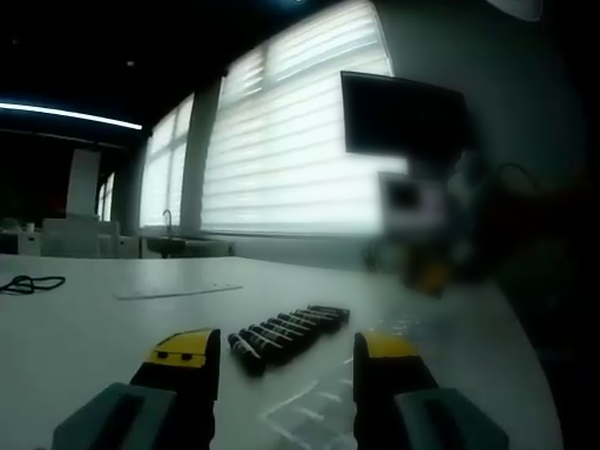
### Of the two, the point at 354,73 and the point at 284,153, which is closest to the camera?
the point at 354,73

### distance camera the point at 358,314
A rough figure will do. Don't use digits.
forty-two centimetres

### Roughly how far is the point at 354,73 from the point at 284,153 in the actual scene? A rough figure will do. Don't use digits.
eighty-eight centimetres

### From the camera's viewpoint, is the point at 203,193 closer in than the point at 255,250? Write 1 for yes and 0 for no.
0

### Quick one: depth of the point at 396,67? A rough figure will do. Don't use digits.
one hundred twenty centimetres

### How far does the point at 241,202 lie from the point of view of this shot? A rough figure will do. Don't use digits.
one hundred ninety-nine centimetres

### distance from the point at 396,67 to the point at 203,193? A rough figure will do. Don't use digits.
two hundred two centimetres

